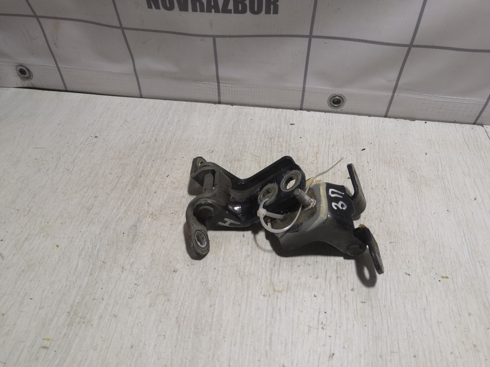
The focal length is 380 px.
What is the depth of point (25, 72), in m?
0.528
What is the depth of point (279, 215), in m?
0.329
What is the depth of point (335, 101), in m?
0.492
